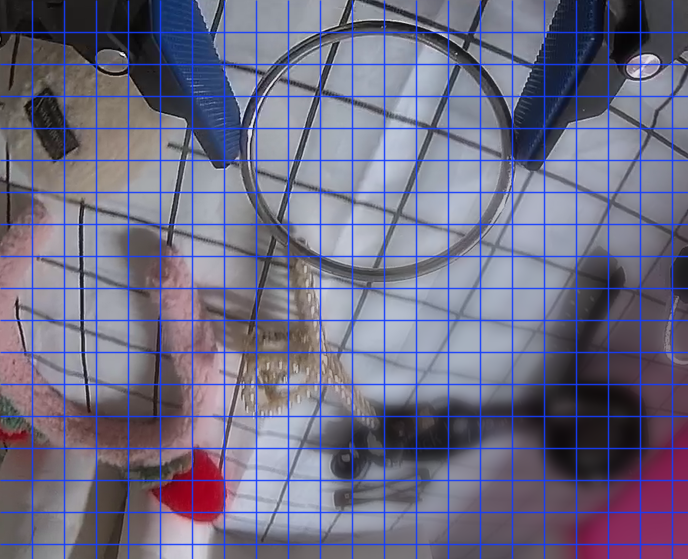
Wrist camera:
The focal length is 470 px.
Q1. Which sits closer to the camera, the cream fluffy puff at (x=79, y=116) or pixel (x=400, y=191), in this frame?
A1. The cream fluffy puff at (x=79, y=116), by the look of it.

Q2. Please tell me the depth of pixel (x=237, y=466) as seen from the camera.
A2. About 295 mm.

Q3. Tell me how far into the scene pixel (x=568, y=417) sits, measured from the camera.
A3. Roughly 270 mm from the viewpoint.

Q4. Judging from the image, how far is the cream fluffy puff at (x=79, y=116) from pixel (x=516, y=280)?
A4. Close to 198 mm.

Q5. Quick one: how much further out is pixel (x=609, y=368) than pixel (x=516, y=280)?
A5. The gap is 35 mm.

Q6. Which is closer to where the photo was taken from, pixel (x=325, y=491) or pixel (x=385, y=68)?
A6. Closer: pixel (x=385, y=68)

